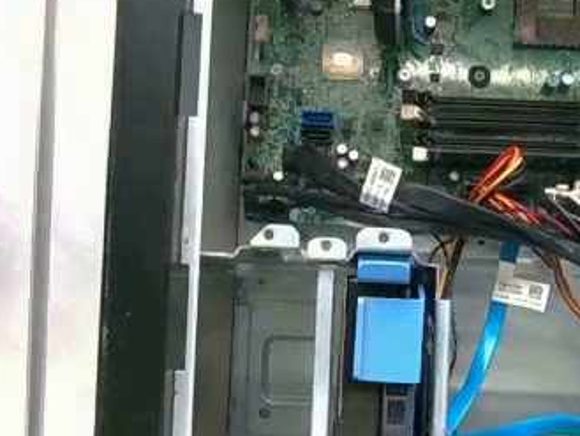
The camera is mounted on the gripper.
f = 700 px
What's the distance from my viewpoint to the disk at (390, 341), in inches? That's 8.5 inches.
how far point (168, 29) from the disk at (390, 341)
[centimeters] About 11.5 centimeters apart.
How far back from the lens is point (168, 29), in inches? 8.5 inches, roughly.
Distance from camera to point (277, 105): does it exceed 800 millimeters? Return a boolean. False
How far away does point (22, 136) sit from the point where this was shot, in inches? I'd estimate 16.2 inches.
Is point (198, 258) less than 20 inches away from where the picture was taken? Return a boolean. True
